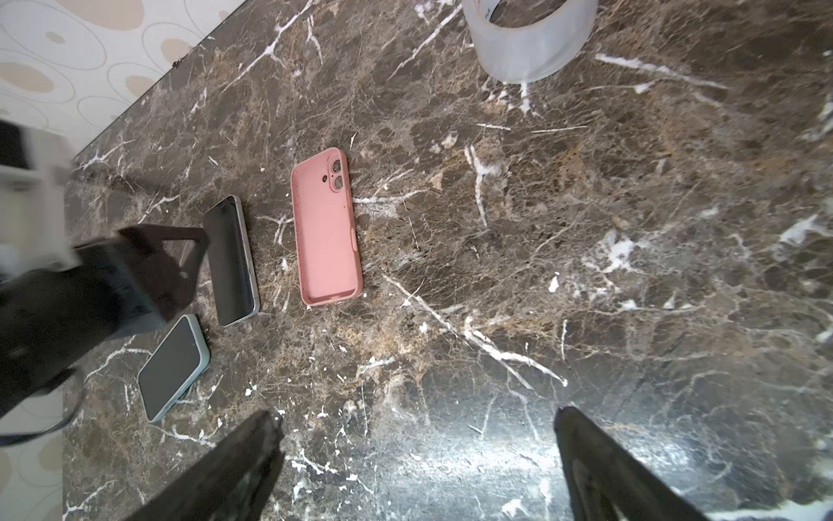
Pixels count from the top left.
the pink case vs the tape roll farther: pink case
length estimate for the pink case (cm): 15.3
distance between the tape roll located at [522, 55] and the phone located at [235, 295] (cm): 37.5
